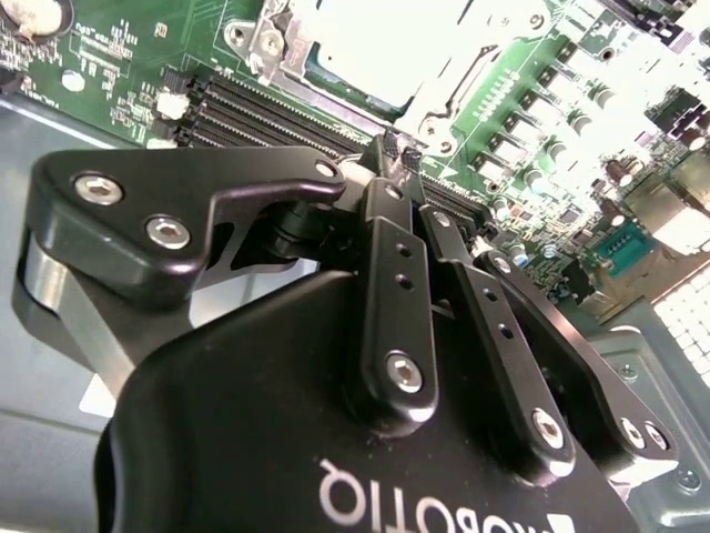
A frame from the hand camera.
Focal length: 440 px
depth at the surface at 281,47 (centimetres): 15.8
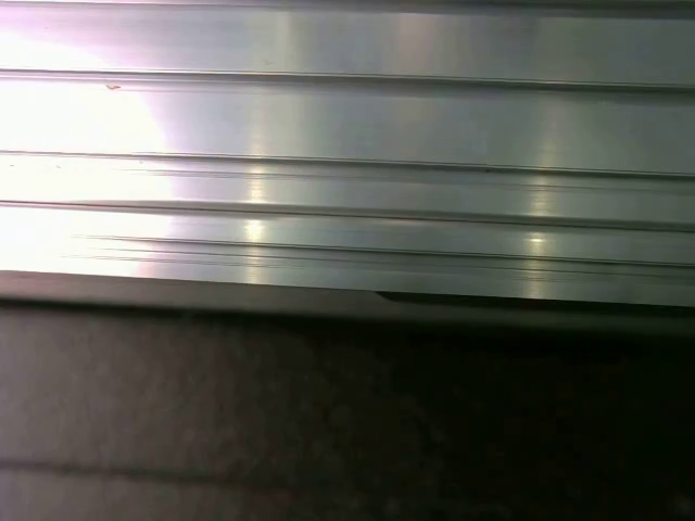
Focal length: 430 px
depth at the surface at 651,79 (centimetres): 18.7
